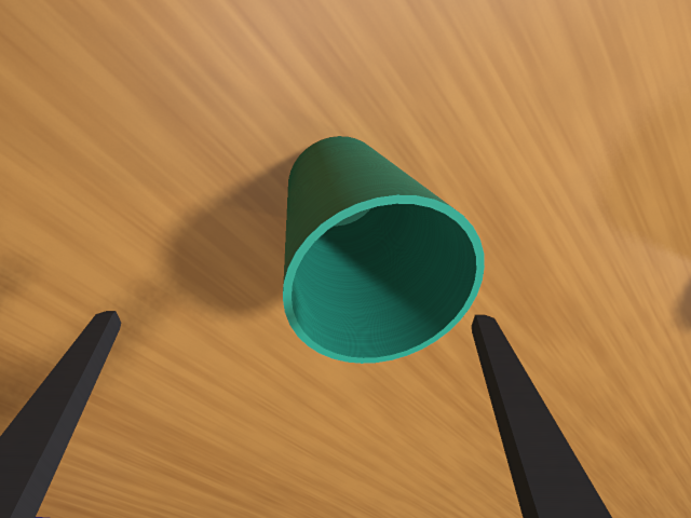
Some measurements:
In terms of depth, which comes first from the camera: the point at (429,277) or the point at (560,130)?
the point at (429,277)

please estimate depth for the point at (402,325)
7.5 inches

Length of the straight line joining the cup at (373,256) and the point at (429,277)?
1.5 inches

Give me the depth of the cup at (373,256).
8.9 inches

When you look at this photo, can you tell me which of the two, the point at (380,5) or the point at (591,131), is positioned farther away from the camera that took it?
the point at (591,131)

